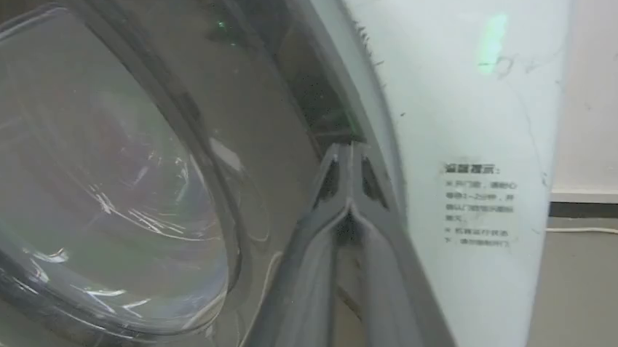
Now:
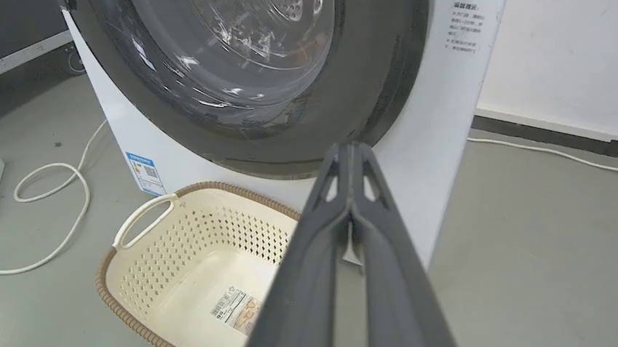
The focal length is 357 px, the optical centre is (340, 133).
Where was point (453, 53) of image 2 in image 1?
[465, 249]
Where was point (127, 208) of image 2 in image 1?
out of view
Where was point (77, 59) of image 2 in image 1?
hidden
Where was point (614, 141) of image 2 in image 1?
out of view
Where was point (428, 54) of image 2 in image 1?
[414, 254]
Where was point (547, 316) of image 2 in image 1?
out of view
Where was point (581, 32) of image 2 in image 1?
[594, 83]
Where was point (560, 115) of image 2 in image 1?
[593, 183]
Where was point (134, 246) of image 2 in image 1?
out of view
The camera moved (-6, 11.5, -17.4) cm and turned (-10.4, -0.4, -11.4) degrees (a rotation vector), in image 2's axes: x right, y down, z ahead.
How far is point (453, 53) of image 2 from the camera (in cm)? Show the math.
Same point in image 1: (465, 249)
Lens distortion: small
Without the rotation = (465, 249) rotated by (10.4, 0.4, 11.4) degrees = (444, 203)
Shift in y = 203 − 53 = 150 px
Pixels from centre = 203 − 133 = 70 px
Depth = (focal length × move down − pixels from centre × move ahead) ÷ shift = (357 × 11.5 − 70 × (-17.4)) ÷ 150 = (4105.5 − (-1218)) ÷ 150 = 5323.5 ÷ 150 = 35.5 cm
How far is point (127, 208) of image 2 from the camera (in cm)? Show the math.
Same point in image 1: out of view, so can't triangulate
Depth by eye ≈ 75.8 cm
